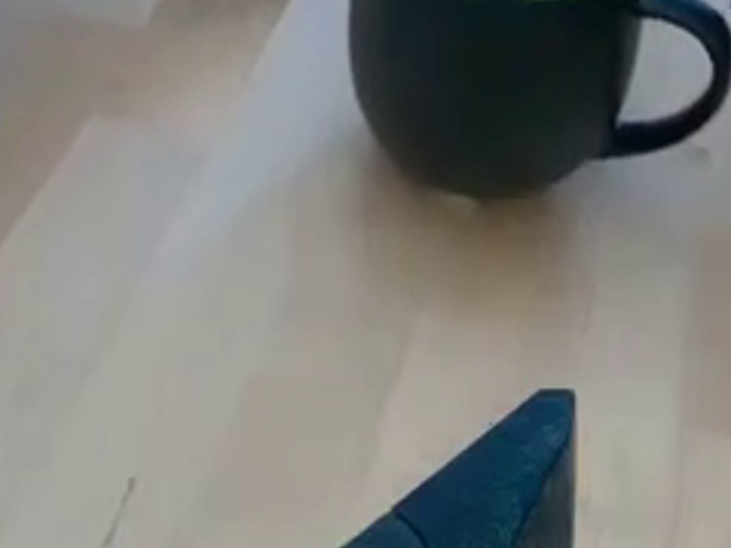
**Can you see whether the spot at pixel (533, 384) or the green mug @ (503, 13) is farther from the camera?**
The spot at pixel (533, 384) is deeper.

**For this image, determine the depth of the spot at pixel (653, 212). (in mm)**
The spot at pixel (653, 212) sits about 376mm away.

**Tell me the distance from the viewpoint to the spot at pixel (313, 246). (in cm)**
Its depth is about 36.7cm.

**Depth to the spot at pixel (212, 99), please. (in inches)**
About 16.0in from the camera.

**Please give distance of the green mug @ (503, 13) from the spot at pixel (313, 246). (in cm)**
approx 11.7cm

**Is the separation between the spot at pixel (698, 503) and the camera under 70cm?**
Yep

